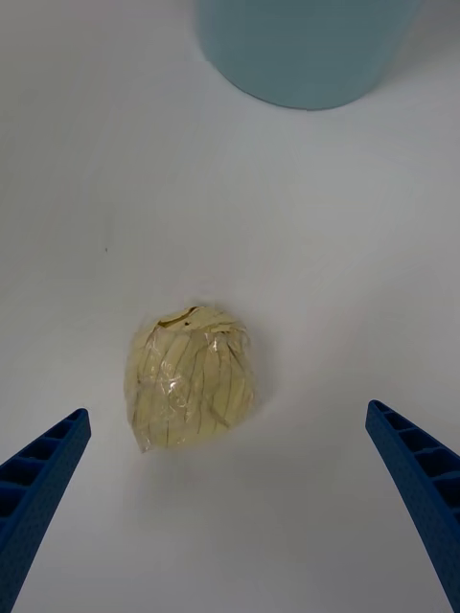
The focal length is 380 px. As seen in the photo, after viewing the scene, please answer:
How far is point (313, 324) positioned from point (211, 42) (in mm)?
200

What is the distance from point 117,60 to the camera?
10.16 inches

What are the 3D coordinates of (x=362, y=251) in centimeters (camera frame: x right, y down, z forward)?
(8.6, -3.6, 23.6)

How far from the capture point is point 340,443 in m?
0.208

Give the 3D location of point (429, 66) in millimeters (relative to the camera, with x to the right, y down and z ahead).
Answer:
(150, -179, 274)

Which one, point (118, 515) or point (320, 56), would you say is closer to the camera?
point (118, 515)

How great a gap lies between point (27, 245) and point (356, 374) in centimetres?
20.9

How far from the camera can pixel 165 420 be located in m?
0.152

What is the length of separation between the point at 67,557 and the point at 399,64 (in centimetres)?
37.8

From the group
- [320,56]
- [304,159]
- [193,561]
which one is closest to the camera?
[193,561]

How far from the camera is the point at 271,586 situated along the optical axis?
0.190 metres

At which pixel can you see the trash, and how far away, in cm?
(192, 375), 15.3 cm

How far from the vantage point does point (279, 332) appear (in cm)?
22.1

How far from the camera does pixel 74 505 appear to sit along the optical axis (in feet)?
0.632

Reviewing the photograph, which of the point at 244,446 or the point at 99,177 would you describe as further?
the point at 99,177

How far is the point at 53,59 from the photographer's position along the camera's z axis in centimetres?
25.5

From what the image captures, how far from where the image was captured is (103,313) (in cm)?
21.7

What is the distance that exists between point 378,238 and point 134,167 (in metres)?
0.162
